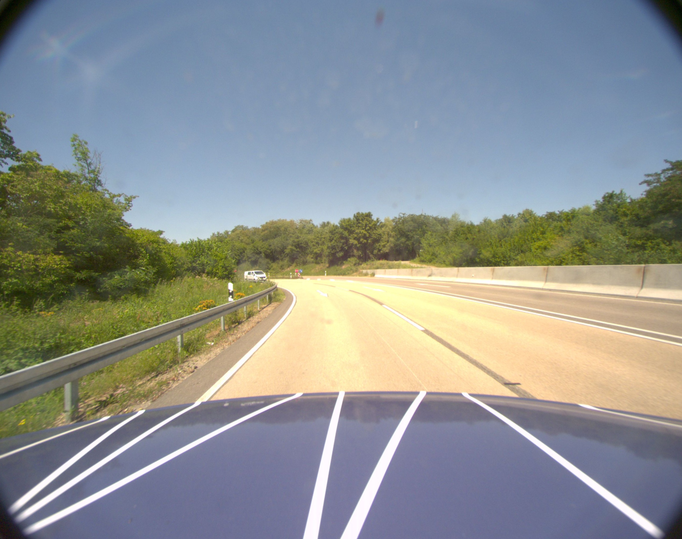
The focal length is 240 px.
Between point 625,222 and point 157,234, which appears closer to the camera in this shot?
point 157,234

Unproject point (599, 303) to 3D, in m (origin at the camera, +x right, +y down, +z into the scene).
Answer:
(8.90, 1.09, 8.30)

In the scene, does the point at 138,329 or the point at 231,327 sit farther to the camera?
the point at 231,327

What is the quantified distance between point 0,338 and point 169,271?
17428 millimetres

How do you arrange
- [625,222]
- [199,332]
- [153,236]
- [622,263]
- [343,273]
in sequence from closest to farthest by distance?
[199,332]
[622,263]
[153,236]
[625,222]
[343,273]

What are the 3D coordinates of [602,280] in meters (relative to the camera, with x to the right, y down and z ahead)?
(10.17, 0.32, 9.37)

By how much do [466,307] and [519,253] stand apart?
100 ft

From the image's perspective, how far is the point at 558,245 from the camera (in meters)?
25.1

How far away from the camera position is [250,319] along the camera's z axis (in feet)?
29.2

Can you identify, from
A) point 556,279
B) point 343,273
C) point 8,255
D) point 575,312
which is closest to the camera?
point 575,312

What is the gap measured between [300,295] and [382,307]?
765 centimetres

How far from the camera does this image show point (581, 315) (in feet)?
21.9

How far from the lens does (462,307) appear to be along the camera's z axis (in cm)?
877

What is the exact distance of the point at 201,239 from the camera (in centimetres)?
2643

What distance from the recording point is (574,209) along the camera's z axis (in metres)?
34.4

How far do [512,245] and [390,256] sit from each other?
39999 millimetres

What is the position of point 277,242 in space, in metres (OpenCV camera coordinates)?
(-20.69, -9.52, 76.39)

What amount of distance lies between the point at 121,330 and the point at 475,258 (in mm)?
39161

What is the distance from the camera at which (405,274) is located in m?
26.9

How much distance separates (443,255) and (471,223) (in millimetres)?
10060

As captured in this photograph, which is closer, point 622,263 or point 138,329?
point 138,329

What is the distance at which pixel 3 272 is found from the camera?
914cm

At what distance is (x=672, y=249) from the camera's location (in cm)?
1675
